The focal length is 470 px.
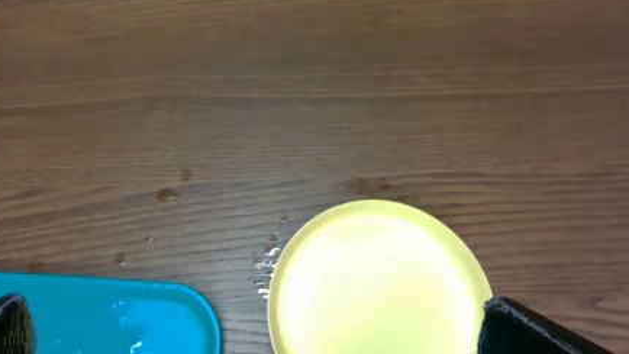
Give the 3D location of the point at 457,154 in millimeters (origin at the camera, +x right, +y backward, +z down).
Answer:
(139, -485, -23)

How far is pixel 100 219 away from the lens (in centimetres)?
43.6

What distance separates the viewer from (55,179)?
44.6 cm

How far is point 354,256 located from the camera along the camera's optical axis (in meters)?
0.439

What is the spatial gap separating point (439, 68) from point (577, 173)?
166mm

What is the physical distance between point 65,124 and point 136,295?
0.200m

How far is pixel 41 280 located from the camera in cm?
40.2

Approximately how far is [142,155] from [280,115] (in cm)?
14.7

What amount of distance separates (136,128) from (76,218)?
0.109 meters

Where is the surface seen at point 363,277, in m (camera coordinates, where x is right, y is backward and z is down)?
(0.041, -0.433, 0.089)

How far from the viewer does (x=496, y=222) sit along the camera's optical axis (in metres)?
0.465

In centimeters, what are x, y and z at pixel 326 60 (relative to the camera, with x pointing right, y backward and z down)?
(1.2, -51.3, -12.7)

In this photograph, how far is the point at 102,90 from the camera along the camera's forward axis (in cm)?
48.2

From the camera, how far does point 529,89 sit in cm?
51.6

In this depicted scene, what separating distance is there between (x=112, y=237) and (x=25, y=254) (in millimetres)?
84

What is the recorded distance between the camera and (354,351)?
1.353 feet

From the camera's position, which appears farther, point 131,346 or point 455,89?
point 455,89

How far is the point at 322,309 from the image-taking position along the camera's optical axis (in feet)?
1.382

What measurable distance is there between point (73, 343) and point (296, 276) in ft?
0.672
